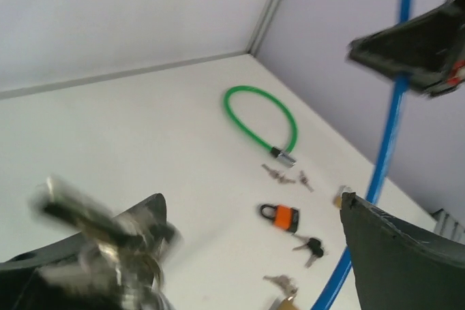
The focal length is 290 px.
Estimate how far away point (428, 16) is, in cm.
25.7
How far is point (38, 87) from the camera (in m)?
0.513
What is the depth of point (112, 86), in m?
0.581
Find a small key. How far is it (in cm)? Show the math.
Position in the image: (312, 244)
Opposite edges: (299, 235), (316, 258)
Span in the image = sqrt((316 - 299)**2 + (258 - 235)**2) = 29 px
True span ~ 4.9 cm
Depth = focal length * true span / span in the image = 290 * 4.9 / 29 = 49.0 cm
